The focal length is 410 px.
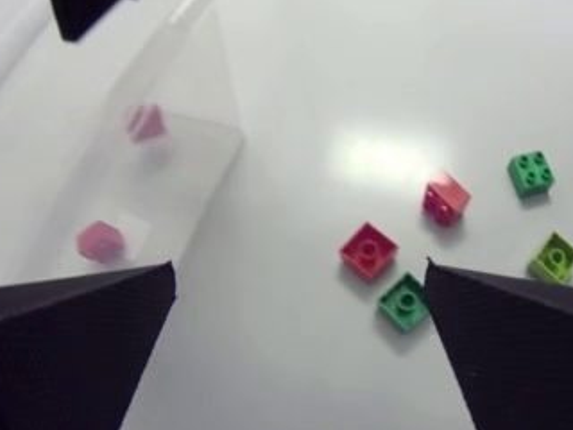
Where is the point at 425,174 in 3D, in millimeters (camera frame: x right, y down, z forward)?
(119, -33, 333)

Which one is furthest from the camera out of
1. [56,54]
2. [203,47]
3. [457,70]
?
[56,54]

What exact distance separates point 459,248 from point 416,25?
10.32 inches

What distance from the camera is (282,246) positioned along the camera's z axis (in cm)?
33.1

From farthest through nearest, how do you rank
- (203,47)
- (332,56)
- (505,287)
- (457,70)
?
(332,56) > (457,70) > (203,47) > (505,287)

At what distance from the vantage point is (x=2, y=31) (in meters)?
0.501

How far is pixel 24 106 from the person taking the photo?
1.581 ft

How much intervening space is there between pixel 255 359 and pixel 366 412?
92 millimetres

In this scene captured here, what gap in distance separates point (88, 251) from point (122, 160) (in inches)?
2.27

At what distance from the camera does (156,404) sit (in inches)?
11.54

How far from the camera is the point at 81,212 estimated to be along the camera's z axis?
194mm

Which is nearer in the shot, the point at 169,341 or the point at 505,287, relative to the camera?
the point at 505,287

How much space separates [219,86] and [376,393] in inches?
10.34

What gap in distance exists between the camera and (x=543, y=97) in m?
0.340

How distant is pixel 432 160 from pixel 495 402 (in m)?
0.293

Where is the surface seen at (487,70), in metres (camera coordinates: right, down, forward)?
(0.210, -0.145, 0.365)

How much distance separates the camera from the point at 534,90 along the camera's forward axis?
0.346 metres

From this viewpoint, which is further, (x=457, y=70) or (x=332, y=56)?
(x=332, y=56)

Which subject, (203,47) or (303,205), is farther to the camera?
(303,205)

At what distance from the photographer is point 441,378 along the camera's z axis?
26.4 cm

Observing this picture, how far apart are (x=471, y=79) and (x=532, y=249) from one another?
0.603 feet

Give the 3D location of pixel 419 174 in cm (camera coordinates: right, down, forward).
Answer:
(11.4, -3.3, 33.4)

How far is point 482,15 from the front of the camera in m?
0.400
